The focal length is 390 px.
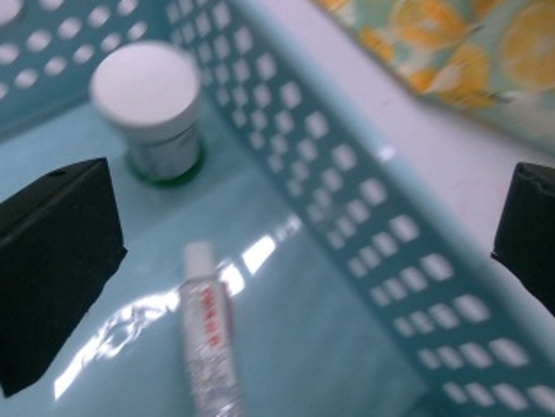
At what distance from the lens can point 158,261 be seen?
177 millimetres

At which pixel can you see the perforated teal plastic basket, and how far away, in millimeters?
(401,236), 123 millimeters

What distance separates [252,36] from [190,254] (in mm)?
88

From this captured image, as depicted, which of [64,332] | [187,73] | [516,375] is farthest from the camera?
[187,73]

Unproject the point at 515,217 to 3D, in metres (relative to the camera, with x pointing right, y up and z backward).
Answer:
(0.052, -0.002, -0.083)

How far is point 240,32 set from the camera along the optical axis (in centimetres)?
14.4

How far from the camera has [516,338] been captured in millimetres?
102

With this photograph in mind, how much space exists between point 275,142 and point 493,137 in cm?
13.8

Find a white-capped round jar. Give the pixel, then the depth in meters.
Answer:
[149, 94], 0.147 meters

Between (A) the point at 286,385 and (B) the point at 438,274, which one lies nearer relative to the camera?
(B) the point at 438,274

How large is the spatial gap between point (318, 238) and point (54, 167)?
135 mm

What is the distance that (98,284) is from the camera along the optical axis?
80mm

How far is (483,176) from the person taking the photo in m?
0.210

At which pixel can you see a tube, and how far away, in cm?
(206, 338), 14.6 cm

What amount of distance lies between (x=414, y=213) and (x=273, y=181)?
0.293 ft

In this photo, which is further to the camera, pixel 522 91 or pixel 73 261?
pixel 522 91

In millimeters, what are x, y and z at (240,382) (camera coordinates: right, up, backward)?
(-16, -73, -161)

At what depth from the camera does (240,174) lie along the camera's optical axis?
197 millimetres

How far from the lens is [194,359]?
14.4 centimetres

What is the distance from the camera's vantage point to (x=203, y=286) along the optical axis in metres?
0.153
